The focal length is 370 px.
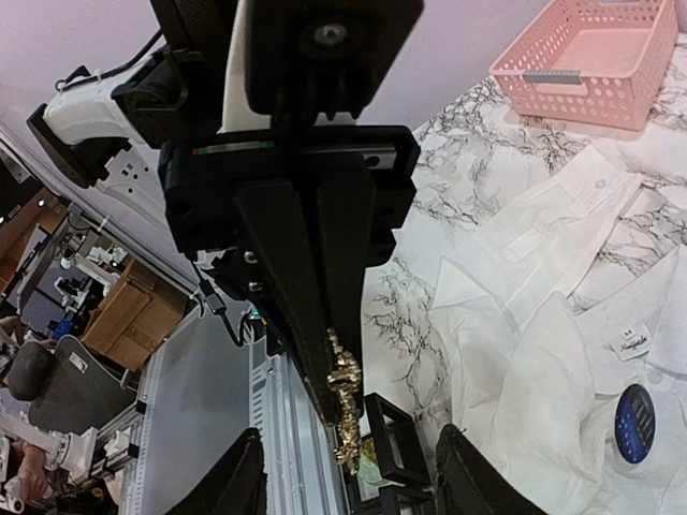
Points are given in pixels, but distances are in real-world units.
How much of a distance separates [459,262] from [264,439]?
0.327m

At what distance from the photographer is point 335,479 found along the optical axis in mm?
332

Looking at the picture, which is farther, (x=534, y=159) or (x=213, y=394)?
(x=213, y=394)

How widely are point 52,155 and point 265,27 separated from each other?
413 mm

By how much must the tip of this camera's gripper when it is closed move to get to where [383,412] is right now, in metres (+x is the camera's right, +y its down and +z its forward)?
(0.030, 0.075, 0.186)

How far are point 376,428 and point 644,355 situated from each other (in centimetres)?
20.8

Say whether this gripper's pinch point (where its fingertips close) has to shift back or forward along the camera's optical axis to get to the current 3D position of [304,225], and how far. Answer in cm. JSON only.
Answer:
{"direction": "forward", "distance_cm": 1.9}

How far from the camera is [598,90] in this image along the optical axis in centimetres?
30.5

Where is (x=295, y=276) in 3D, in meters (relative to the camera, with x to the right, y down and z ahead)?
(-0.015, 0.006, 0.107)

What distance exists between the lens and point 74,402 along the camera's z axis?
1187mm

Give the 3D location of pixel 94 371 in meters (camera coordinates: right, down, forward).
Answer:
(-1.065, 0.493, 1.256)

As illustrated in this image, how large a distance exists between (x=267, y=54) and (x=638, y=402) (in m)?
0.222

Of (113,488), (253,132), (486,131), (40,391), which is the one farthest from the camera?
(40,391)

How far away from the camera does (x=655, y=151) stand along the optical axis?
0.919 feet

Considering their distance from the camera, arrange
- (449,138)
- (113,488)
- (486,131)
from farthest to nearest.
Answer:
1. (113,488)
2. (449,138)
3. (486,131)

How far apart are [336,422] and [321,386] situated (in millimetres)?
12

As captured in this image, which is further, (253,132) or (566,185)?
(566,185)

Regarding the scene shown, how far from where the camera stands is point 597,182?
0.304 meters

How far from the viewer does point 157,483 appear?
1.674ft

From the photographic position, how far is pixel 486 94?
544mm

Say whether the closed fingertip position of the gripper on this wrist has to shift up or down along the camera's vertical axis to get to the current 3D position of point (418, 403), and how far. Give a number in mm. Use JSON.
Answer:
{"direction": "down", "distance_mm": 83}

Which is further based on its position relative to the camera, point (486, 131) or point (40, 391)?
point (40, 391)

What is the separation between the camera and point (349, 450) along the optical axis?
0.092 meters

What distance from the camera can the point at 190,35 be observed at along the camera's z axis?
14.3 centimetres

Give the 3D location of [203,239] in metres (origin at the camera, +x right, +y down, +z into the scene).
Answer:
(-0.055, -0.006, 0.135)

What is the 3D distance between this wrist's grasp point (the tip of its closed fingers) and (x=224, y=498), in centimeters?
4.1

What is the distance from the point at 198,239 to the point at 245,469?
0.292 feet
